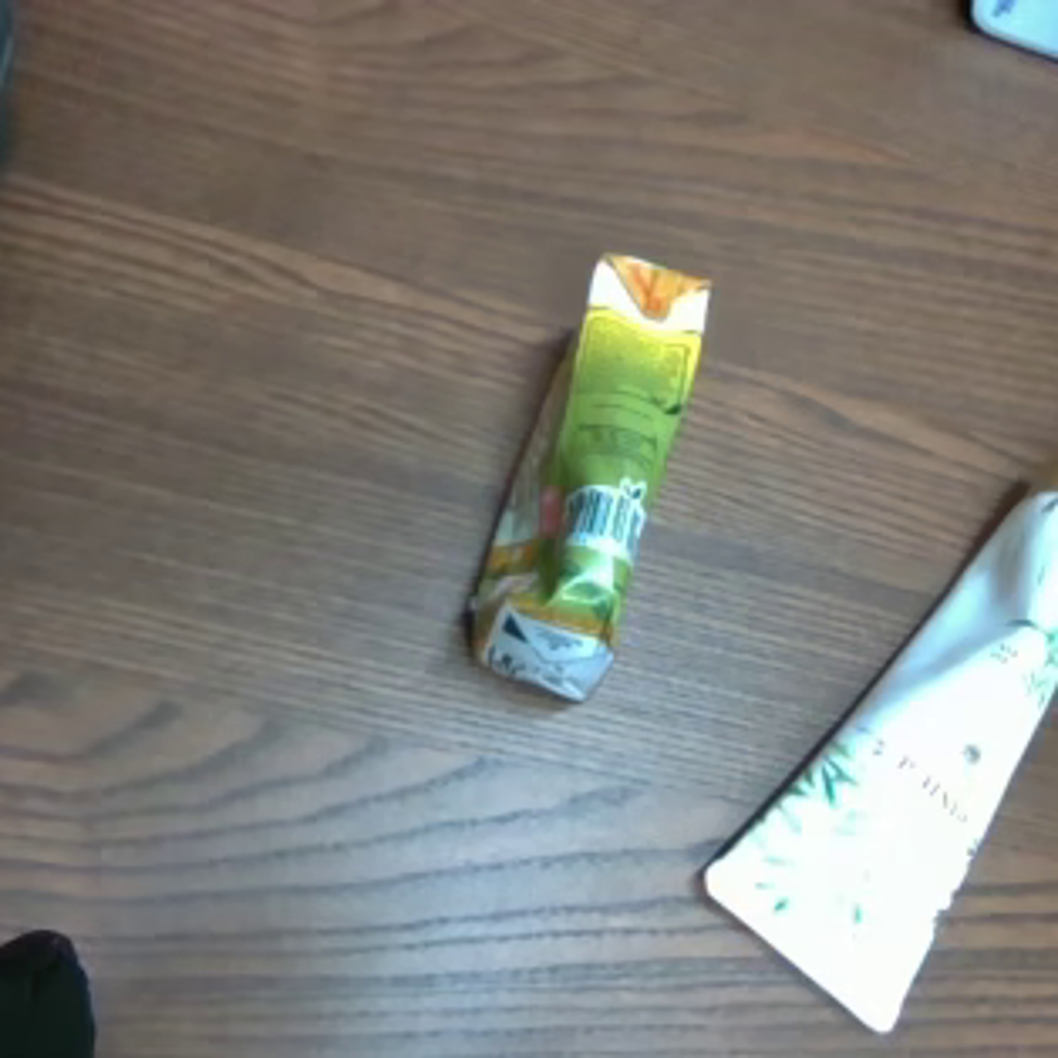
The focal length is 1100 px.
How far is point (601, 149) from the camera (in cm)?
42.5
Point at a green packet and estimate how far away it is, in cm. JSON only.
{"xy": [547, 608], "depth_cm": 31.0}
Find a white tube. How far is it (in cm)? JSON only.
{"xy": [837, 874], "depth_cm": 35.2}
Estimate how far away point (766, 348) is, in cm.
41.8
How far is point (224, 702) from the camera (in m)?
0.327
